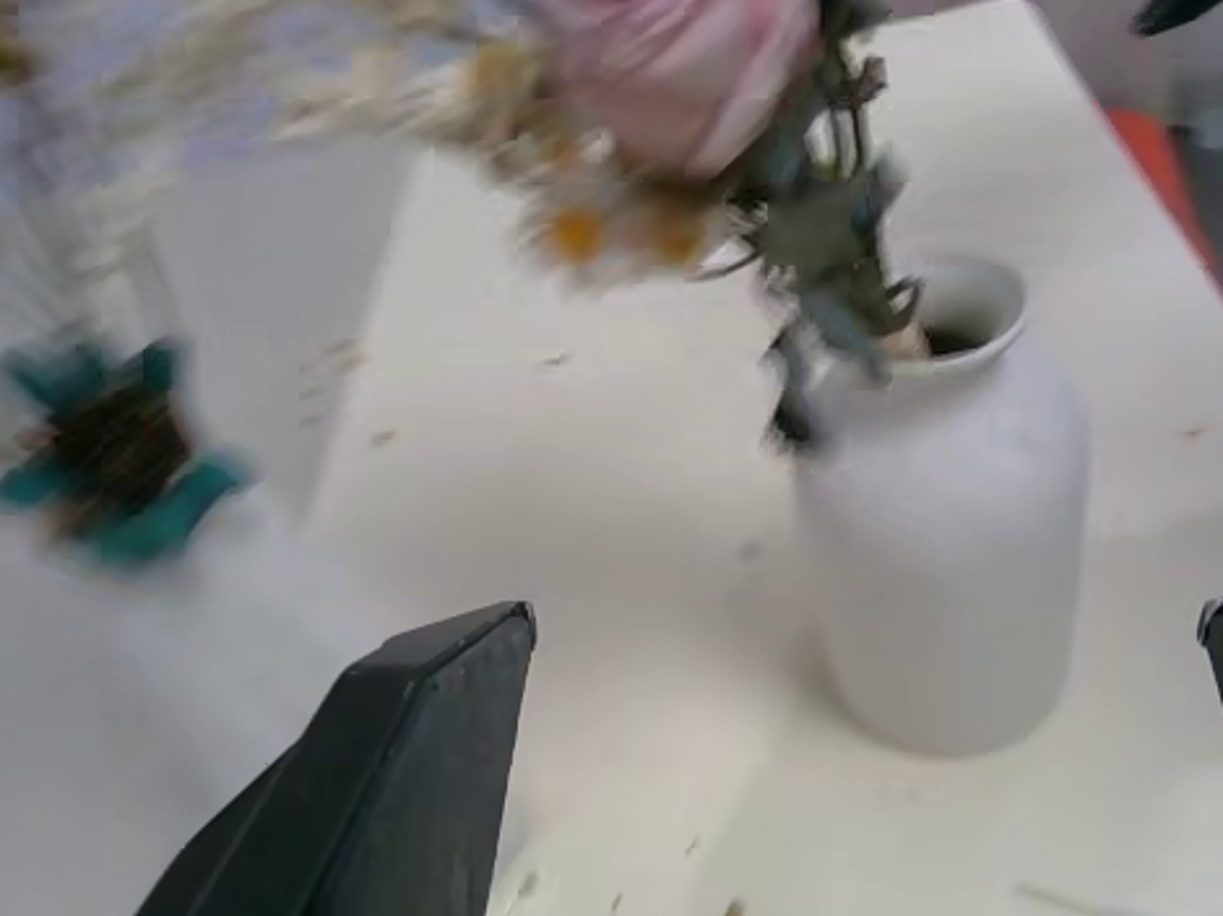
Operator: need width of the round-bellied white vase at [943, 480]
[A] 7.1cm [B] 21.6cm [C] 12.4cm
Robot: A
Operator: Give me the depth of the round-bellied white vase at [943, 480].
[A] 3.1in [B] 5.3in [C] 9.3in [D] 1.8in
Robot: C
